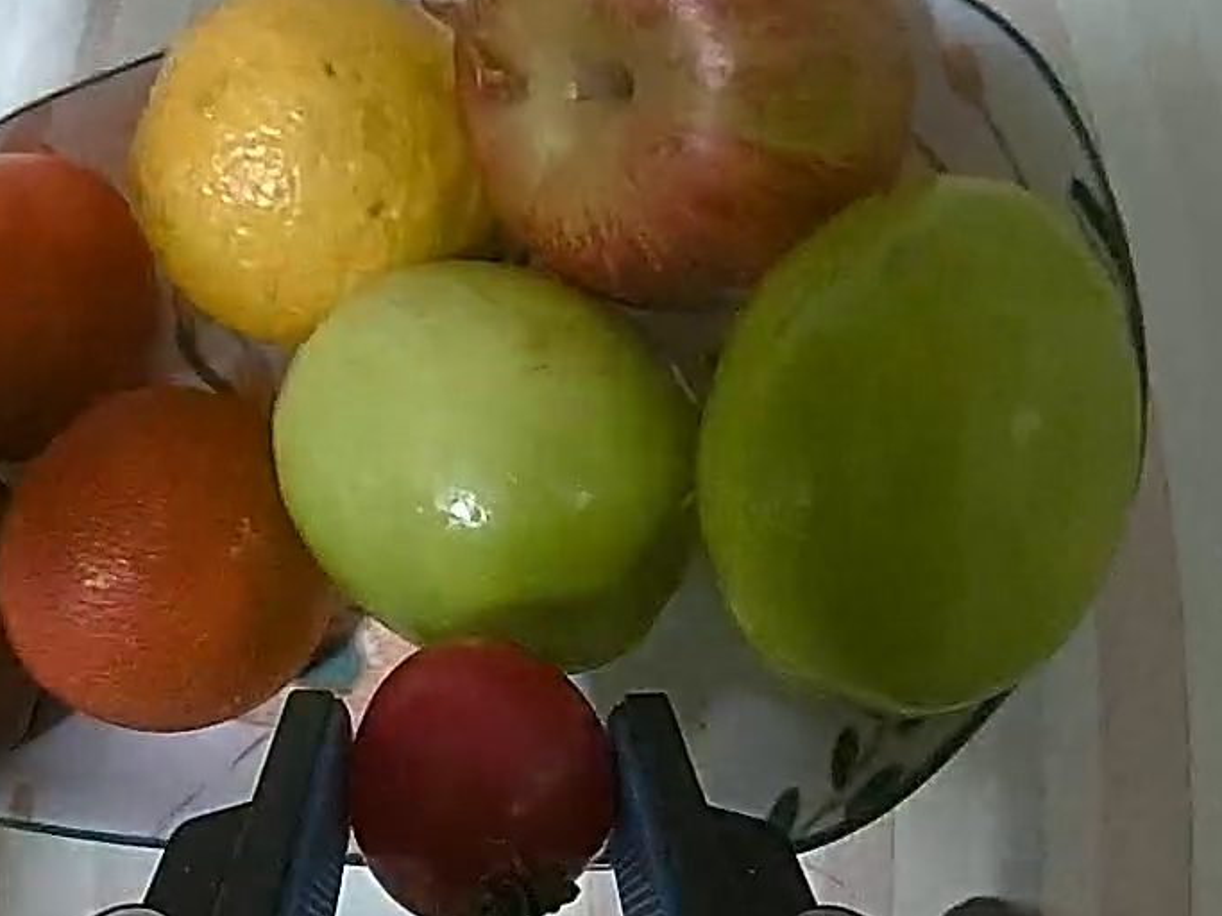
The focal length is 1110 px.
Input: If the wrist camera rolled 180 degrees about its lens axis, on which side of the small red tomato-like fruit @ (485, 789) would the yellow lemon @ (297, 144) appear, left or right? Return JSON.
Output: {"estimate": "right"}
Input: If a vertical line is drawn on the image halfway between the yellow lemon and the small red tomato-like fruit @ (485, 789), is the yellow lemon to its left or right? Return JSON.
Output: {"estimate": "left"}
